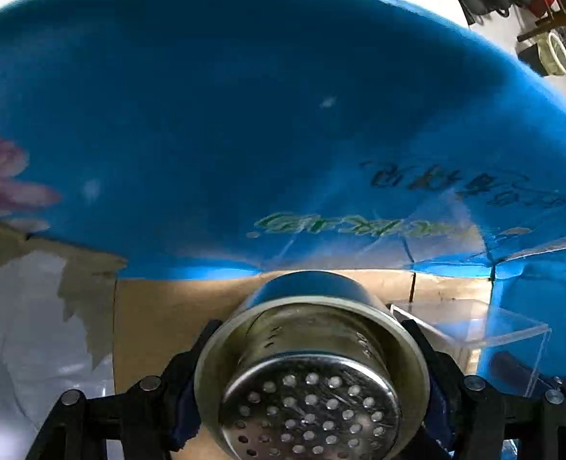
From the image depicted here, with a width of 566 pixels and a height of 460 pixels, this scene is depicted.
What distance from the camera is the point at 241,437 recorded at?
0.226 feet

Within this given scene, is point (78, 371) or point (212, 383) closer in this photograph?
point (212, 383)

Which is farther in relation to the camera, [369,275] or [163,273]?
[369,275]

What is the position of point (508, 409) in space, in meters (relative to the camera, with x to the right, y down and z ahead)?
(0.066, 0.053, 0.056)

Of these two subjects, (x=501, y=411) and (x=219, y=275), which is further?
(x=219, y=275)

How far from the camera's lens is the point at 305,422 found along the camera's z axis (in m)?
0.066

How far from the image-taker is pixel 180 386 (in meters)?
0.077

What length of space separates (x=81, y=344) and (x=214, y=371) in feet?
0.244

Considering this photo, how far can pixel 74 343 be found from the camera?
0.102 meters

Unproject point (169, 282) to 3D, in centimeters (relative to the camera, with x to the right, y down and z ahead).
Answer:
(-5.7, 2.5, 13.7)

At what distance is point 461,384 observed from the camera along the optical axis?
0.068 meters

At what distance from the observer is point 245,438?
0.226ft

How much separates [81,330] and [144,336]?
3.5 centimetres

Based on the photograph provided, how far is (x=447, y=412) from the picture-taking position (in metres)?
0.060

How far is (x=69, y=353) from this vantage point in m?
0.100

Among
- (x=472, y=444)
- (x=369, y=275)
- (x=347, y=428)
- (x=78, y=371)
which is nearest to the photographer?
(x=472, y=444)

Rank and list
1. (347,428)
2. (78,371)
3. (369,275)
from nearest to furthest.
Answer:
(347,428) → (78,371) → (369,275)

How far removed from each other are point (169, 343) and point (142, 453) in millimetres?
92

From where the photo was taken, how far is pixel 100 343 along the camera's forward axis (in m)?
0.117

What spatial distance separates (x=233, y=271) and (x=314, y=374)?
0.299 feet

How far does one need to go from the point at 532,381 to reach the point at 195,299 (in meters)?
0.223

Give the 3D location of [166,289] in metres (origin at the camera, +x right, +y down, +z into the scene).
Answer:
(-0.058, 0.029, 0.136)
